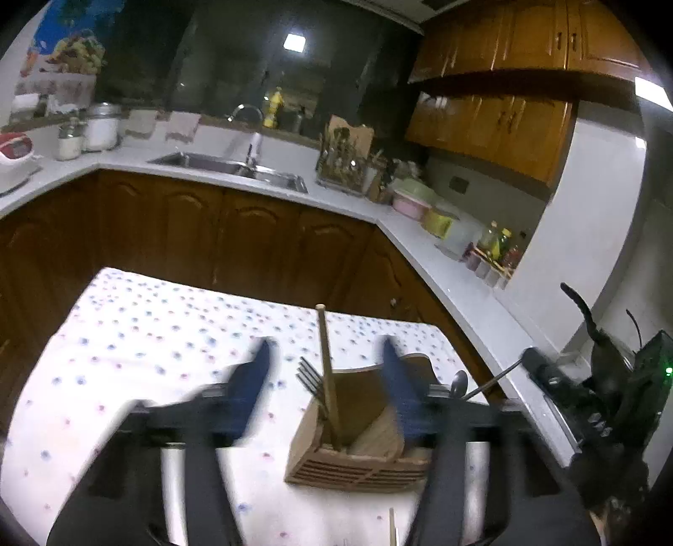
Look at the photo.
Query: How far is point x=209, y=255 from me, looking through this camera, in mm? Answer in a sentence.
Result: The camera sees point x=209, y=255 at a depth of 1163 millimetres.
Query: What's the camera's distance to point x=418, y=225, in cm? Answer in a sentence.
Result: Point x=418, y=225 appears at a camera distance of 140 centimetres.
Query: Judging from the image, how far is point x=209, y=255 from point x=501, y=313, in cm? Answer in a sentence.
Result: The Euclidean distance from point x=209, y=255 to point x=501, y=313 measures 124 centimetres.
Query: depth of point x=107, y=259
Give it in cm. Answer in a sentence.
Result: Looking through the camera, point x=107, y=259 is about 105 centimetres away.
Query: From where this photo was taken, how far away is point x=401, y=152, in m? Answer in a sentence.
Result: Seen from the camera, point x=401, y=152 lies at a depth of 1.70 metres.
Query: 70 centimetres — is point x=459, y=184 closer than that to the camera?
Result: Nope.
